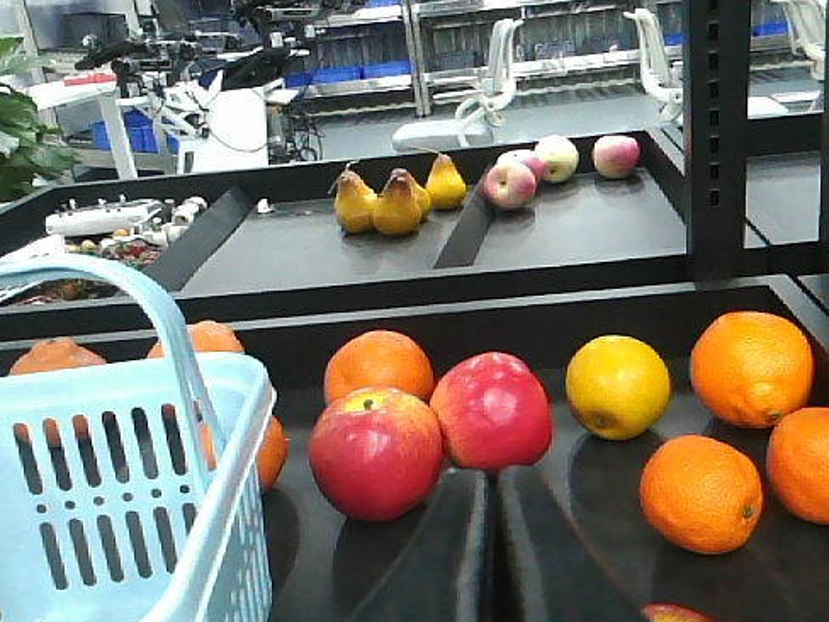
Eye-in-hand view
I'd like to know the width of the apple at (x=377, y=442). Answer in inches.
3.7 in
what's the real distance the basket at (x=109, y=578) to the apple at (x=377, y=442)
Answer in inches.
7.1 in
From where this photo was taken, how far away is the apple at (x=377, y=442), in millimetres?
582 mm
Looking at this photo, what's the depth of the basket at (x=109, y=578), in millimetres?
518 mm
